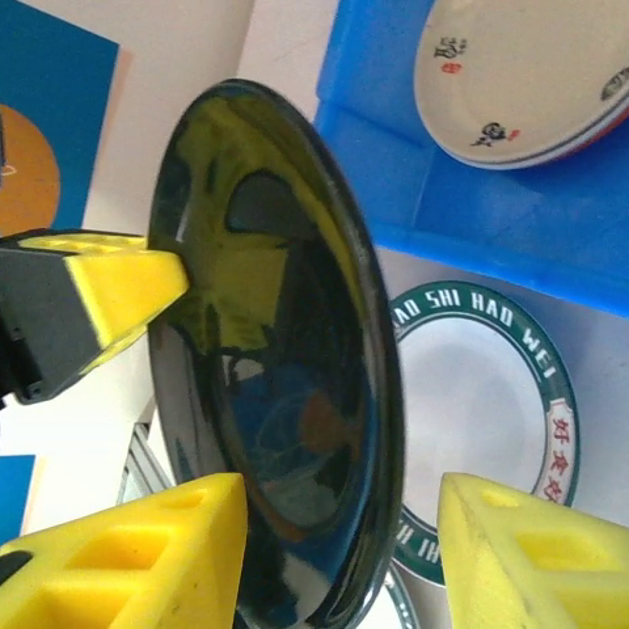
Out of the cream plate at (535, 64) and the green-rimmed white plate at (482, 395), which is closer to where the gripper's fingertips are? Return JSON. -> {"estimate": "green-rimmed white plate"}
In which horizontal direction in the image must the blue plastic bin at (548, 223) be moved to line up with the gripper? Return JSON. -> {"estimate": "left"}
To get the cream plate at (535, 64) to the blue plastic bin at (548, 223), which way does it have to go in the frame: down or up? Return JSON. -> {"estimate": "down"}
